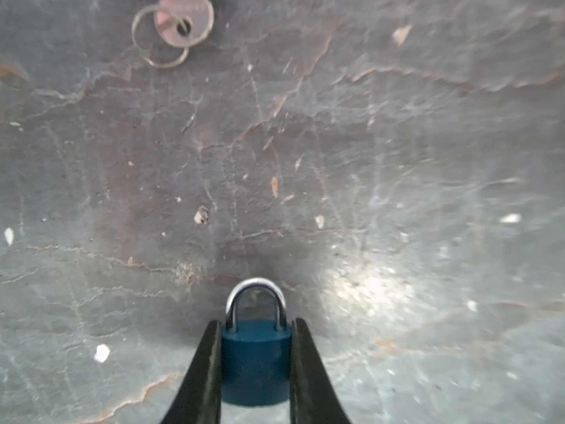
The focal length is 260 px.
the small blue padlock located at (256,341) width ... 2 centimetres.
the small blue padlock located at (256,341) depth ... 8 centimetres.
